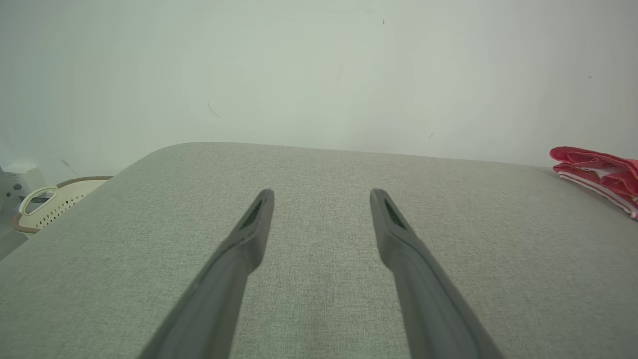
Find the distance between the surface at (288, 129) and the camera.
Maybe 619 millimetres.
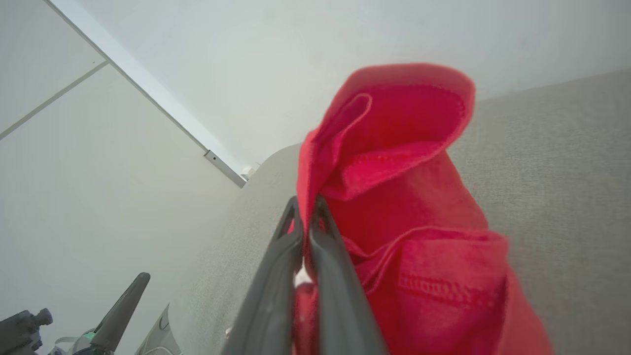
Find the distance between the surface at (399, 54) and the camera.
Maybe 408 millimetres.
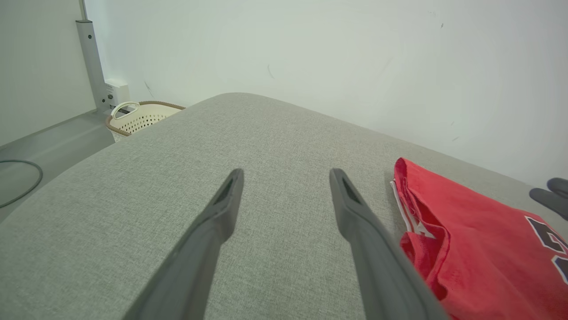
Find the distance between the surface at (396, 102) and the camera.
Maybe 581 millimetres.
